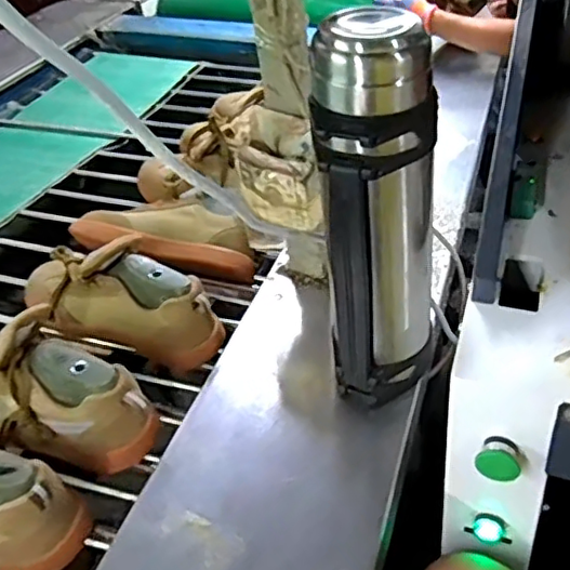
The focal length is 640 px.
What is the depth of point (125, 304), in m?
0.759
